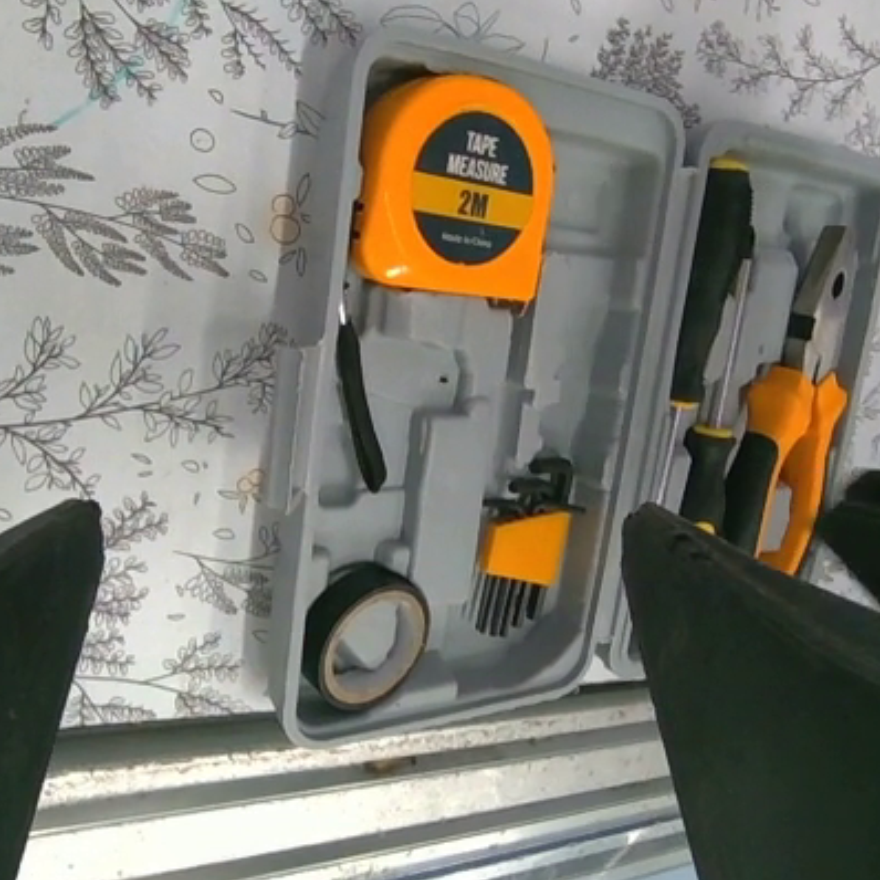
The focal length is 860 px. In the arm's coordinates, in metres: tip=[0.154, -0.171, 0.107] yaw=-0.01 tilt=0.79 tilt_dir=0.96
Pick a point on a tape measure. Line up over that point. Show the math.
Tape measure: at (454, 153)
Going straight down, the gripper lands at: (181, 402)
Gap right in the picture ≈ 0.067 m
Gap up in the picture ≈ 0.066 m
Picture right, in the arm's axes = (cos(yaw), sin(yaw)) = (cos(-0.01), sin(-0.01)) = (1.000, -0.010)
Picture up, in the arm's axes = (-sin(yaw), cos(yaw)) = (0.010, 1.000)
Move = gap right × picture right + gap up × picture up = 0.067 × (1.000, -0.010) + 0.066 × (0.010, 1.000) = (0.068, 0.065) m
Target = tip + move = (0.154, -0.171) + (0.068, 0.065) = (0.222, -0.106) m
Length of the move = √(0.068² + 0.065²) = 0.094 m
Lined up before moving (within 0.02 m)? 0.094 ≥ 0.02, so no
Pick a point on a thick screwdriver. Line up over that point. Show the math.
Thick screwdriver: at (724, 242)
Going straight down, the gripper lands at: (181, 402)
Gap right in the picture ≈ 0.176 m
Gap up in the picture ≈ 0.041 m
Picture right, in the arm's axes = (cos(yaw), sin(yaw)) = (cos(-0.01), sin(-0.01)) = (1.000, -0.010)
Picture up, in the arm's axes = (-sin(yaw), cos(yaw)) = (0.010, 1.000)
Move = gap right × picture right + gap up × picture up = 0.176 × (1.000, -0.010) + 0.041 × (0.010, 1.000) = (0.176, 0.039) m
Target = tip + move = (0.154, -0.171) + (0.176, 0.039) = (0.330, -0.132) m
Length of the move = √(0.176² + 0.039²) = 0.180 m
Lined up before moving (within 0.02 m)? 0.180 ≥ 0.02, so no
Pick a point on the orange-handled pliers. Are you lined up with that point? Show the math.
Orange-handled pliers: at (799, 401)
Going straight down, the gripper lands at: (181, 402)
Gap right in the picture ≈ 0.228 m
Gap up in the picture ≈ -0.020 m
Picture right, in the arm's axes = (cos(yaw), sin(yaw)) = (cos(-0.01), sin(-0.01)) = (1.000, -0.010)
Picture up, in the arm's axes = (-sin(yaw), cos(yaw)) = (0.010, 1.000)
Move = gap right × picture right + gap up × picture up = 0.228 × (1.000, -0.010) + (-0.020) × (0.010, 1.000) = (0.228, -0.022) m
Target = tip + move = (0.154, -0.171) + (0.228, -0.022) = (0.382, -0.193) m
Length of the move = √(0.228² + (-0.022)²) = 0.229 m
Lined up (within 0.02 m)? 0.229 ≥ 0.02, so no
